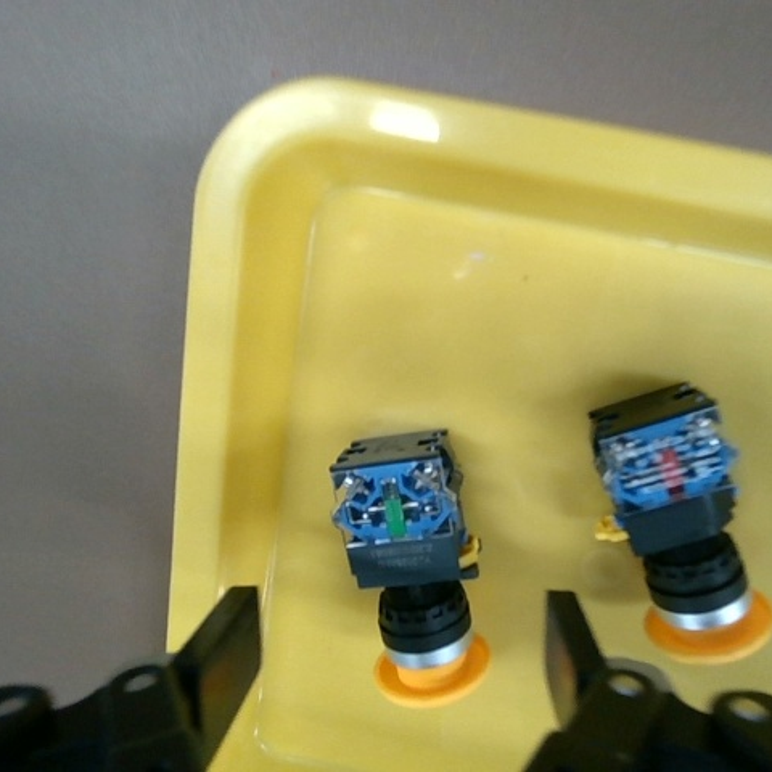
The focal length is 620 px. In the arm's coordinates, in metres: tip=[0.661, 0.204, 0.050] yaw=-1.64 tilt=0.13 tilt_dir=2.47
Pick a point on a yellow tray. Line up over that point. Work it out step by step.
Yellow tray: at (417, 261)
Going straight down, the gripper lands at: (415, 576)
Gap right in the picture: about 0.000 m
Gap up in the picture: about 0.091 m
Picture right, in the arm's axes = (cos(yaw), sin(yaw)) = (cos(-1.64), sin(-1.64)) = (-0.069, -0.998)
Picture up, in the arm's axes = (-sin(yaw), cos(yaw)) = (0.998, -0.069)
Move = gap right * picture right + gap up * picture up = 0.000 * (-0.069, -0.998) + 0.091 * (0.998, -0.069) = (0.091, -0.006) m
New position = tip + move = (0.661, 0.204) + (0.091, -0.006) = (0.752, 0.198) m
Distance to move = sqrt(0.091^2 + (-0.006)^2) = 0.091 m
Lined up already (within 0.02 m)? 0.091 >= 0.02, so no
